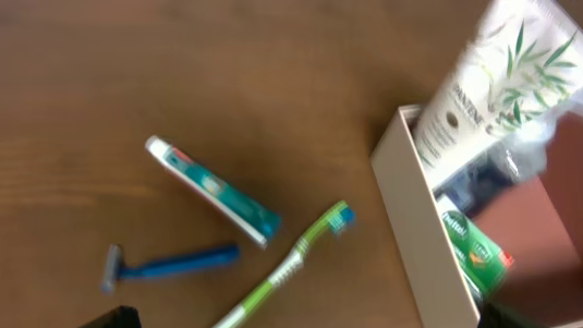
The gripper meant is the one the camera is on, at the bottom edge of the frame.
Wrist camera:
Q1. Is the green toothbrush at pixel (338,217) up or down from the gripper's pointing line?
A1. down

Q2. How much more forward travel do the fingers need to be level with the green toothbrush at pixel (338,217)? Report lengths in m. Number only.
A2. 0.230

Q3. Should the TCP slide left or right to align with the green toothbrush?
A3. right

